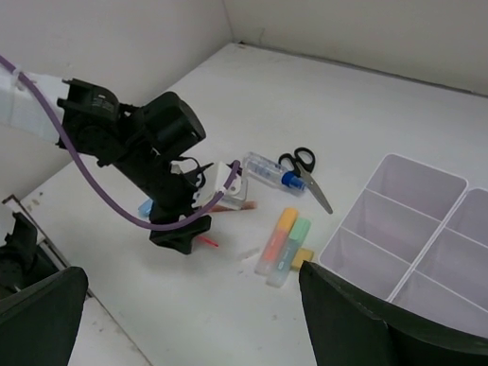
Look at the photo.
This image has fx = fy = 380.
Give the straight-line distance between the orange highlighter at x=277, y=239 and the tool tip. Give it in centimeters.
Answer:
I'd put it at 42.7 centimeters.
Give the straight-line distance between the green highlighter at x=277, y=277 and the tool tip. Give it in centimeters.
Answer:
I'd put it at 40.2 centimeters.
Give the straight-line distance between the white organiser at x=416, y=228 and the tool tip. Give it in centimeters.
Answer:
I'd put it at 36.9 centimeters.
